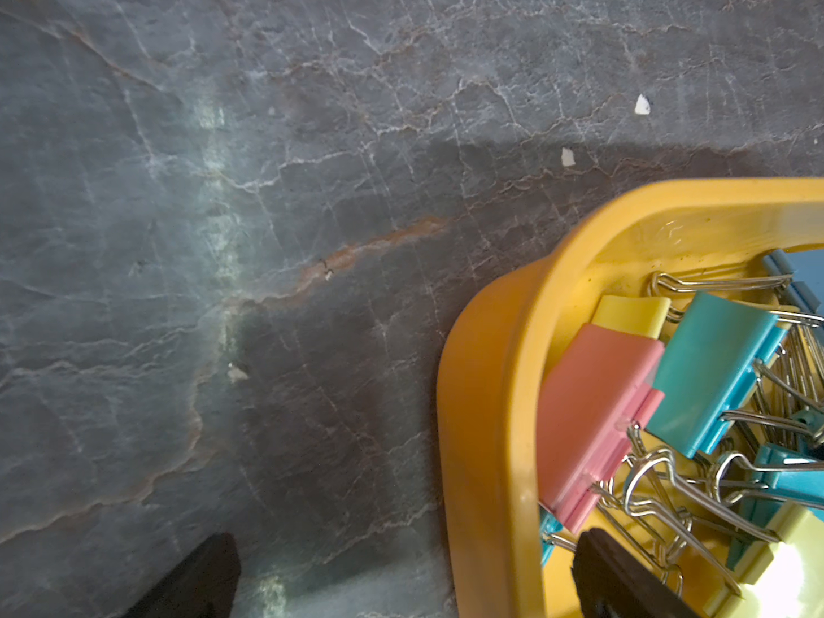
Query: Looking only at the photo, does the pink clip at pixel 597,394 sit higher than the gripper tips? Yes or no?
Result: Yes.
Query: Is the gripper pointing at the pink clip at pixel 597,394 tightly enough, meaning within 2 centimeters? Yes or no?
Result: No.
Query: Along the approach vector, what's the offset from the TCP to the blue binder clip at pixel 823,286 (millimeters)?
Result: 89 millimeters or so.
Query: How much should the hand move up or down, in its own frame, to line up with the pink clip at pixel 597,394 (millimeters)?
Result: Move 22 millimeters up.
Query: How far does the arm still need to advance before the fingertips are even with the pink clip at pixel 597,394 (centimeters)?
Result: Roughly 3 centimeters.
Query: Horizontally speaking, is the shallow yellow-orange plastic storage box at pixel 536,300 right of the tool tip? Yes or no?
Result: Yes.
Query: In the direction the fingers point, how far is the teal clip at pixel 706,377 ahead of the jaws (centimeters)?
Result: 5 centimeters.
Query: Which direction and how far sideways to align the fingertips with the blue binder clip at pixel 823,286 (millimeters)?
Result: Approximately 176 millimeters to the right.
